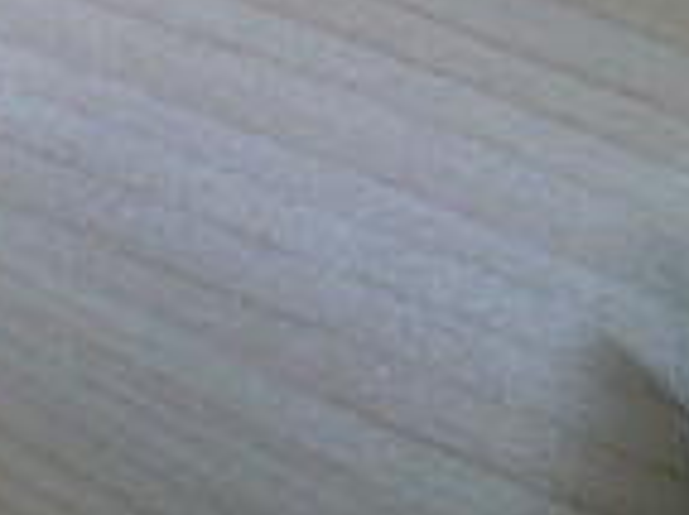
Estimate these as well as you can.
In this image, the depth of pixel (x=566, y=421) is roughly 10.9 cm.
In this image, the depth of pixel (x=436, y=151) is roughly 11.8 cm.
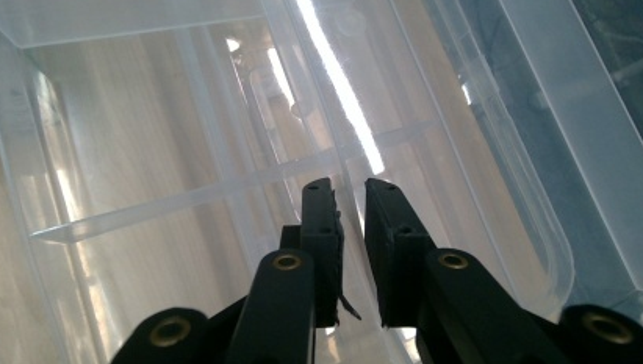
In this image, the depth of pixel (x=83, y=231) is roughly 22.1 cm.
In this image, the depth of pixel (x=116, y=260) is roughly 22.2 cm.
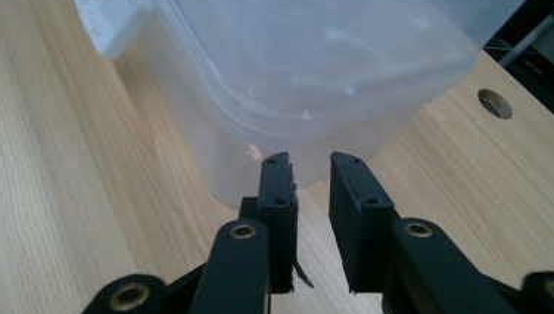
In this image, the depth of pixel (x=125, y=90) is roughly 26.2 cm.
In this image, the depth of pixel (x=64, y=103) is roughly 24.1 cm.
